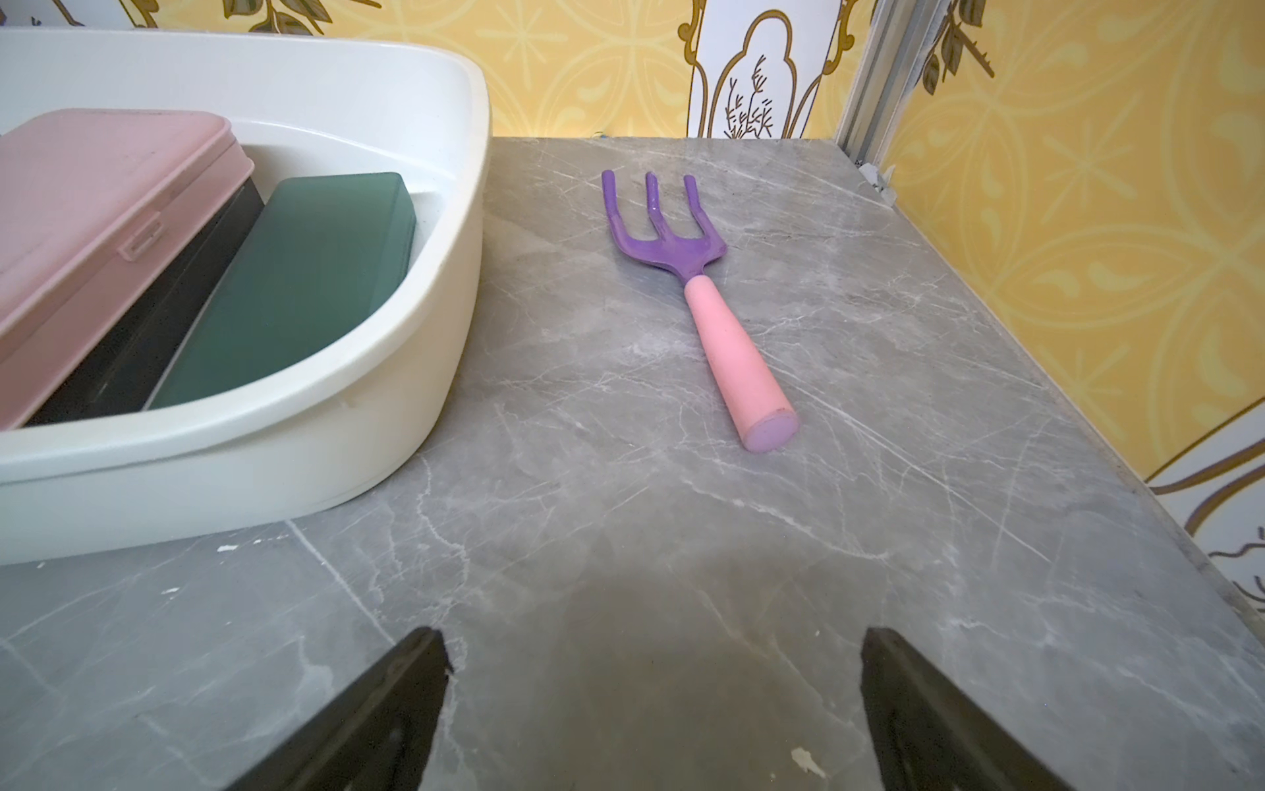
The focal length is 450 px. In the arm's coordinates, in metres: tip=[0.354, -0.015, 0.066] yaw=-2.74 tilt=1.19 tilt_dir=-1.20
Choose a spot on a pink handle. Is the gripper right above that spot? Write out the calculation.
Pink handle: at (761, 413)
Going straight down, the gripper lands at: (630, 709)
Error right in the picture ≈ 0.053 m
Error up in the picture ≈ 0.097 m
Picture right, in the arm's axes = (cos(yaw), sin(yaw)) = (cos(-2.74), sin(-2.74)) = (-0.920, -0.391)
Picture up, in the arm's axes = (-sin(yaw), cos(yaw)) = (0.391, -0.920)
Move = error right × picture right + error up × picture up = 0.053 × (-0.920, -0.391) + 0.097 × (0.391, -0.920) = (-0.011, -0.110) m
Target = tip + move = (0.354, -0.015) + (-0.011, -0.110) = (0.343, -0.125) m
Distance to move = √((-0.011)² + (-0.110)²) = 0.111 m
Lined up (within 0.02 m)? 0.111 ≥ 0.02, so no
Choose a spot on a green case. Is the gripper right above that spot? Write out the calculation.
Green case: at (318, 267)
Going straight down, the gripper lands at: (630, 709)
Error right in the picture ≈ -0.158 m
Error up in the picture ≈ 0.162 m
Picture right, in the arm's axes = (cos(yaw), sin(yaw)) = (cos(-2.74), sin(-2.74)) = (-0.920, -0.391)
Picture up, in the arm's axes = (-sin(yaw), cos(yaw)) = (0.391, -0.920)
Move = error right × picture right + error up × picture up = -0.158 × (-0.920, -0.391) + 0.162 × (0.391, -0.920) = (0.209, -0.087) m
Target = tip + move = (0.354, -0.015) + (0.209, -0.087) = (0.563, -0.102) m
Distance to move = √(0.209² + (-0.087)²) = 0.226 m
Lined up (within 0.02 m)? 0.226 ≥ 0.02, so no
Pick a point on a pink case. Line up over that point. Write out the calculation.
Pink case: at (116, 182)
Going straight down, the gripper lands at: (630, 709)
Error right in the picture ≈ -0.235 m
Error up in the picture ≈ 0.170 m
Picture right, in the arm's axes = (cos(yaw), sin(yaw)) = (cos(-2.74), sin(-2.74)) = (-0.920, -0.391)
Picture up, in the arm's axes = (-sin(yaw), cos(yaw)) = (0.391, -0.920)
Move = error right × picture right + error up × picture up = -0.235 × (-0.920, -0.391) + 0.170 × (0.391, -0.920) = (0.283, -0.065) m
Target = tip + move = (0.354, -0.015) + (0.283, -0.065) = (0.637, -0.080) m
Distance to move = √(0.283² + (-0.065)²) = 0.290 m
Lined up before moving (within 0.02 m)? 0.290 ≥ 0.02, so no
